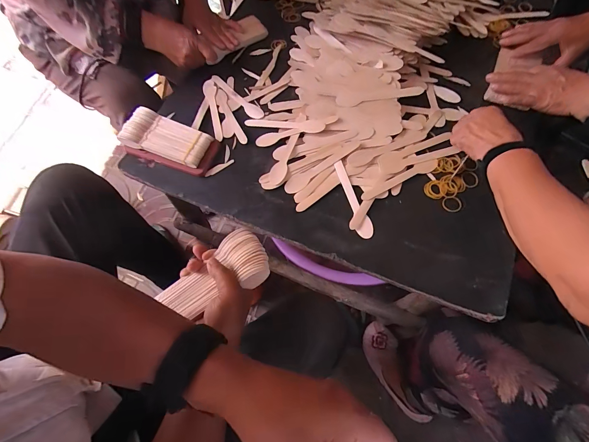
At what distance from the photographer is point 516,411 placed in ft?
1.174

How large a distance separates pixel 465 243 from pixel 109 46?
79.5 cm

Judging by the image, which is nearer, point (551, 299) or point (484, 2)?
point (551, 299)

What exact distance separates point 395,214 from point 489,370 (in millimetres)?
245

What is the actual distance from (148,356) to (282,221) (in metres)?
0.307

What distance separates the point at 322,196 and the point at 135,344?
35.7 centimetres

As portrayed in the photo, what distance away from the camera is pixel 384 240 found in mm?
474

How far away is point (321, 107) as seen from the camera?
0.569 m

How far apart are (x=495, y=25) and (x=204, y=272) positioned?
0.864 meters

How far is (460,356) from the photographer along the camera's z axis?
1.307 ft

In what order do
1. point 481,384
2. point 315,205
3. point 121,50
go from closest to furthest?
point 481,384 → point 315,205 → point 121,50

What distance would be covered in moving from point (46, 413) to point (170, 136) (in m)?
0.454

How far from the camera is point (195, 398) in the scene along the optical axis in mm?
208

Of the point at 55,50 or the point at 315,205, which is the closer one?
the point at 315,205

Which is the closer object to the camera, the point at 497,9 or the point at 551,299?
the point at 551,299

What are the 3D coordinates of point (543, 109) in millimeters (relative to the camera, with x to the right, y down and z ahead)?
(450, -201, 535)

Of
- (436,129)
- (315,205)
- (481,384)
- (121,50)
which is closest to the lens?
(481,384)

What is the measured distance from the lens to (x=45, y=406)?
24.2cm

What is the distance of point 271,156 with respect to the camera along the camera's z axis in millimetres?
554

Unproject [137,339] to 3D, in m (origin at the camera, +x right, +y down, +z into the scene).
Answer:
(-0.119, 0.090, 0.224)

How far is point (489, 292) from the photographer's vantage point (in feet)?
1.433

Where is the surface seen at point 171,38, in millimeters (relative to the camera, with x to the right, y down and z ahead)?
(-256, -378, 614)

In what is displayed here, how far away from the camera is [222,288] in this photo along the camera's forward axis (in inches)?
13.42
